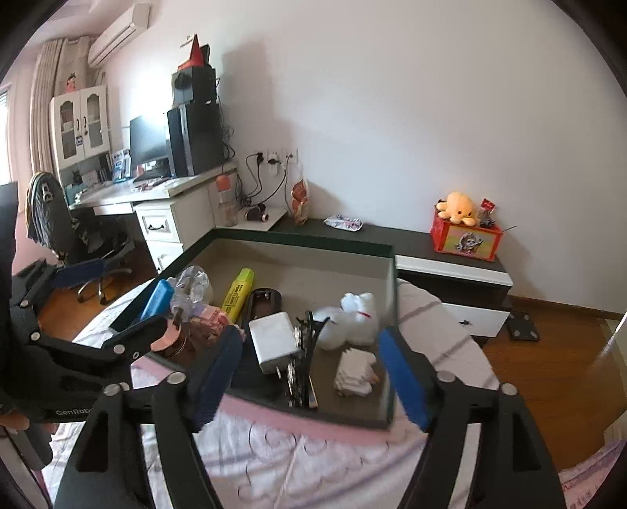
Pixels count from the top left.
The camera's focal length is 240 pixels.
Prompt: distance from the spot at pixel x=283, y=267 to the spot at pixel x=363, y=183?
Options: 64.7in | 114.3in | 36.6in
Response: 36.6in

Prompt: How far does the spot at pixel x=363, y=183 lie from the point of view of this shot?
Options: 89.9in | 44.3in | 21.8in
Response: 44.3in

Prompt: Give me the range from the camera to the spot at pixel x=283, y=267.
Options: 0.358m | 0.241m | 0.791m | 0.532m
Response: 0.358m

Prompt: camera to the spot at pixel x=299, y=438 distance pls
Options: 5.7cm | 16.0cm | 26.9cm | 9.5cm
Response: 16.0cm

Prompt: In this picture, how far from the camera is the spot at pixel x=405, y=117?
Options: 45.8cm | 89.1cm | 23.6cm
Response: 89.1cm

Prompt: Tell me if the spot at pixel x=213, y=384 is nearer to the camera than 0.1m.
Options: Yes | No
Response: Yes

